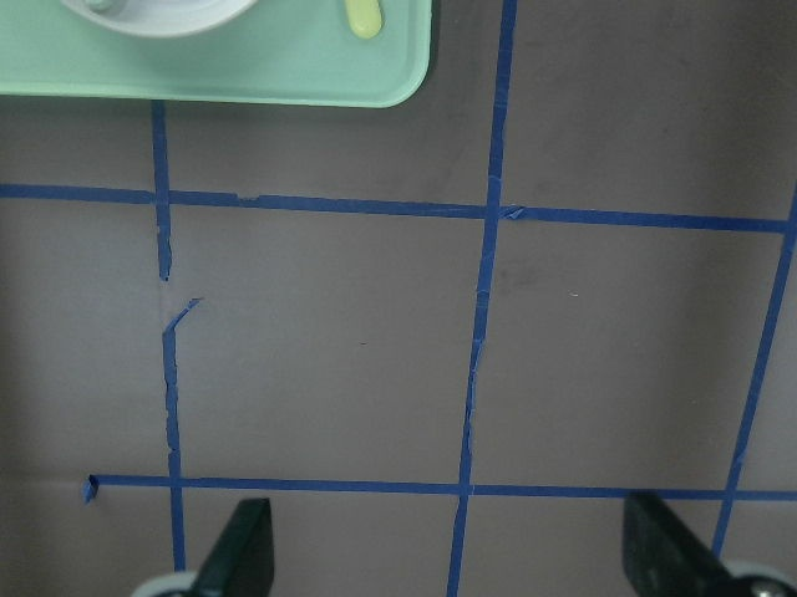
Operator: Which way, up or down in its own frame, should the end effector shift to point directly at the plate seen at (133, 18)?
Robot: Up
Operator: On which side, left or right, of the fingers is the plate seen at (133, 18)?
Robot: Left
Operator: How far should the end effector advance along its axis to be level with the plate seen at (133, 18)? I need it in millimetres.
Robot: 251 mm
